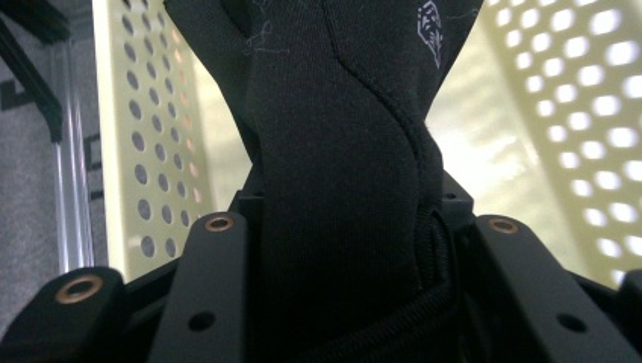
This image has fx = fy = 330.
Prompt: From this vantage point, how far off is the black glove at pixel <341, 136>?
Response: The camera is separated from the black glove at pixel <341, 136> by 2.8in.

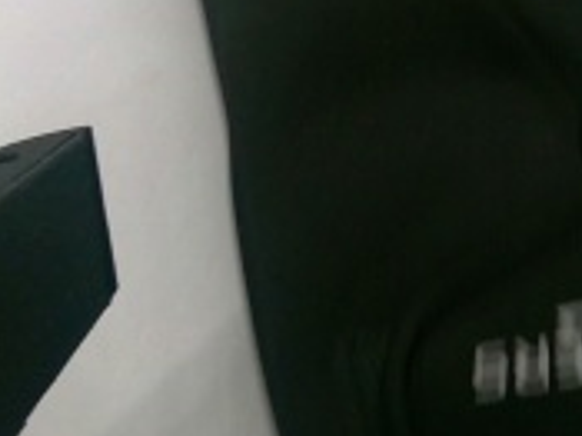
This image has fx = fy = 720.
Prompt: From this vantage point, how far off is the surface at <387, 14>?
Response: The camera is separated from the surface at <387, 14> by 4.5in.

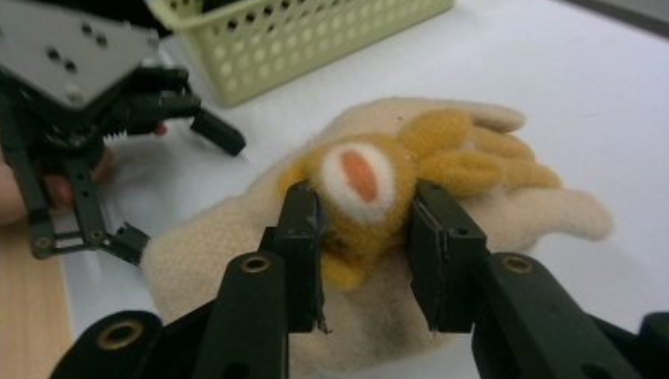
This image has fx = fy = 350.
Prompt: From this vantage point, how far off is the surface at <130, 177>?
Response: The camera is separated from the surface at <130, 177> by 10.5in.

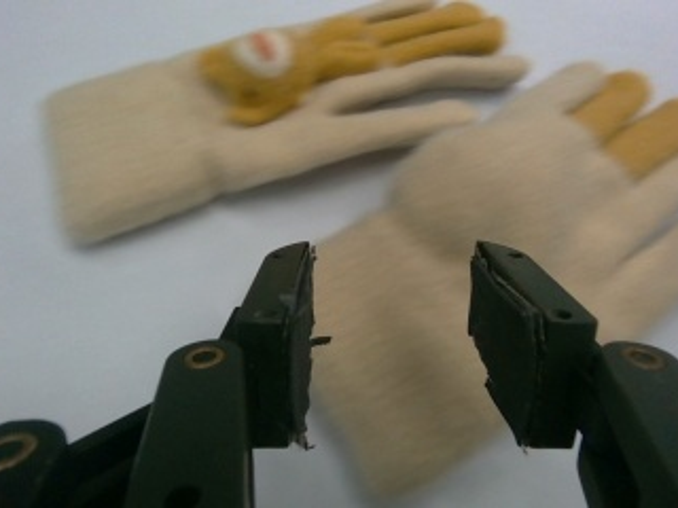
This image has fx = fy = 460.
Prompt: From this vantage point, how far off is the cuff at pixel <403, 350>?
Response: The camera is separated from the cuff at pixel <403, 350> by 5.8in.

